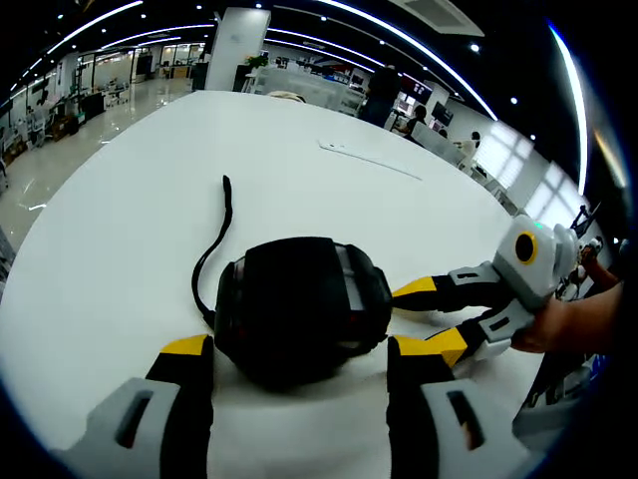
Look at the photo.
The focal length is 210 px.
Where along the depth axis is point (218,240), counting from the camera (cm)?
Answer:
16.0
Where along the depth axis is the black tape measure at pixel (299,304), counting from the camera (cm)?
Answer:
7.1
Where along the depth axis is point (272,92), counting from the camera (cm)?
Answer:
84.9
